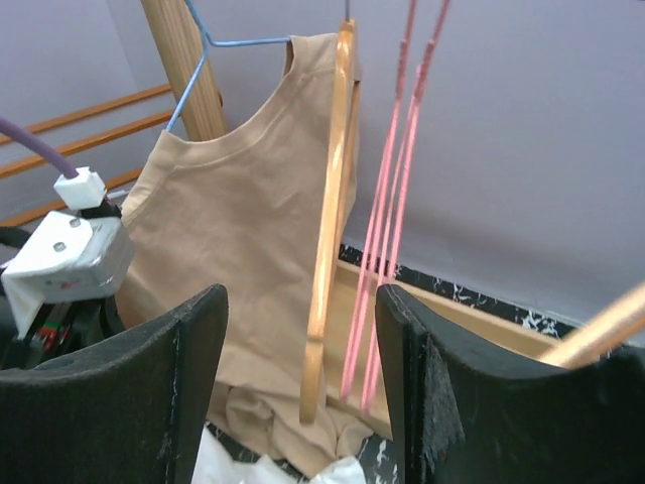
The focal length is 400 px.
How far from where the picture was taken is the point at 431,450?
0.089 meters

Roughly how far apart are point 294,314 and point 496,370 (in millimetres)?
519

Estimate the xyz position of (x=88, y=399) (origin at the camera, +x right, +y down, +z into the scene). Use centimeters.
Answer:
(-3.5, 2.3, 5.9)

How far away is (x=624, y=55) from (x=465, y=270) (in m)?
0.412

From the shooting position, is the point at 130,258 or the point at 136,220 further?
the point at 136,220

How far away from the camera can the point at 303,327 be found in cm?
57.6

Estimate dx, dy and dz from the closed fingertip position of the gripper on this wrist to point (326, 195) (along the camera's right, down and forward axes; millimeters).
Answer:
(10, -51, 122)

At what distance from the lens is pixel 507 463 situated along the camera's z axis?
2.43 inches

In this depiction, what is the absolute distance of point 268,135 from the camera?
1.452ft

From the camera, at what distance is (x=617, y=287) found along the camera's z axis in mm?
638

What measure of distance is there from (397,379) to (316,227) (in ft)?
1.500

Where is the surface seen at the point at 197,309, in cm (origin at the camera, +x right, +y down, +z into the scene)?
(-3.7, 1.8, 11.5)

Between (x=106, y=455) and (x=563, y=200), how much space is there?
2.167ft

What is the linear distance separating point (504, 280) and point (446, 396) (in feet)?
2.372

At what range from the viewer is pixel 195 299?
12.1 centimetres

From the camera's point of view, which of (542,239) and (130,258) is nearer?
(130,258)

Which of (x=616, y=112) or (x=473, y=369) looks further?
(x=616, y=112)

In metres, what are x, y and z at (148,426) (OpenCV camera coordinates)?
(-0.036, 0.037, 0.081)

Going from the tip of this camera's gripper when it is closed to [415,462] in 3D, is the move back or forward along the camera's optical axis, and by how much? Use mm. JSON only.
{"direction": "back", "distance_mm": 47}

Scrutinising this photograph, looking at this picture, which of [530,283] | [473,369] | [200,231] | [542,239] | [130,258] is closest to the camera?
[473,369]

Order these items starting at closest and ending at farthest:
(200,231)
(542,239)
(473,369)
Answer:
(473,369) < (200,231) < (542,239)

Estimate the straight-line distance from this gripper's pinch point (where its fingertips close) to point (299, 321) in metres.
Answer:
0.436

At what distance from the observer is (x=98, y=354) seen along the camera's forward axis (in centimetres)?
8.0

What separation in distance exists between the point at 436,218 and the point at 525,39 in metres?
0.308

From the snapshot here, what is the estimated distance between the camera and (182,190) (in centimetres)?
37.9

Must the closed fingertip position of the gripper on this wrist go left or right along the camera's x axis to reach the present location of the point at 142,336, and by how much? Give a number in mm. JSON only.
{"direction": "left", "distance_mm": 34}

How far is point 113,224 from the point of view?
22.0 centimetres
